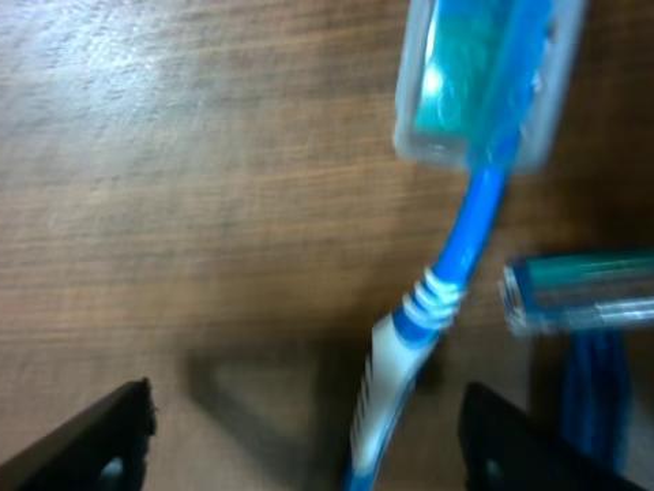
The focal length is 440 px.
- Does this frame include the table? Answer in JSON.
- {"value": true}
